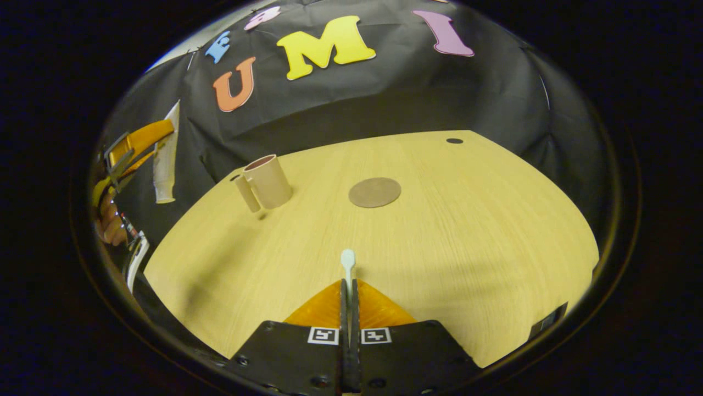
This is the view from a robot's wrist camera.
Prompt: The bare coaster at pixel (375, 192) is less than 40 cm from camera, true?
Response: yes

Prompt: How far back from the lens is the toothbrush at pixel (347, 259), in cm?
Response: 14.5 cm

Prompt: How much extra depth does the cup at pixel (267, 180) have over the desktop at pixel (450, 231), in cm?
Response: 9.8 cm

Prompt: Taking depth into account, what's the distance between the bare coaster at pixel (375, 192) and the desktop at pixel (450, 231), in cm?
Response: 15.9 cm

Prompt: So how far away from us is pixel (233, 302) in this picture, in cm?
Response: 16.8 cm

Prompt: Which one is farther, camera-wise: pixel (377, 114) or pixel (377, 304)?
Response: pixel (377, 114)

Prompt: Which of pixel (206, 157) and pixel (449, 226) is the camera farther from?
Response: pixel (206, 157)

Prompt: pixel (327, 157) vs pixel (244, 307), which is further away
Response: pixel (327, 157)

